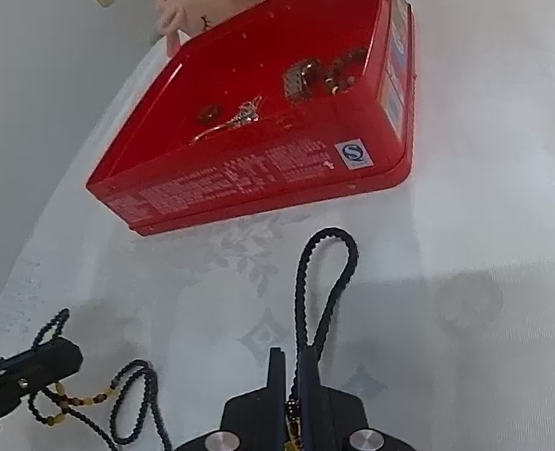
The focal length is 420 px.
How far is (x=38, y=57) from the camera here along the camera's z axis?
117.9cm

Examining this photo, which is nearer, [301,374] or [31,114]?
[301,374]

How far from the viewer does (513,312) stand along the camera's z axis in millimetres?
153

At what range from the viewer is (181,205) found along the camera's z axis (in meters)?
0.305

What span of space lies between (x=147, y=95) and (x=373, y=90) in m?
0.274

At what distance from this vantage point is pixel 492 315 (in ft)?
0.517

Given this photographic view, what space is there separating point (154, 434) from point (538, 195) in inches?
9.70

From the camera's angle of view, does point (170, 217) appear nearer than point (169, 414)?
No

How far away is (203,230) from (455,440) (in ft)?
0.753

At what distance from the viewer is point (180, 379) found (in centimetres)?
23.3

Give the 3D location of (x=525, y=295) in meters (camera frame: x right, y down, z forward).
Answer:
(0.104, 0.028, 0.154)

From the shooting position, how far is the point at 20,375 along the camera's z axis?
17.5 centimetres

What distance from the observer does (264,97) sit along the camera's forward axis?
0.399 m

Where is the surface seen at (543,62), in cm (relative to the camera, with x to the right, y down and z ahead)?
(17.6, -11.3, 22.6)

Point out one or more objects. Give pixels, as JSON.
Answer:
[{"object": "black braided cord", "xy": [325, 278]}]

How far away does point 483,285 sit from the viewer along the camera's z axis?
168mm

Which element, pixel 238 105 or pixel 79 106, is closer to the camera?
pixel 238 105

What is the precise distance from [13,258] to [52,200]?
643 mm
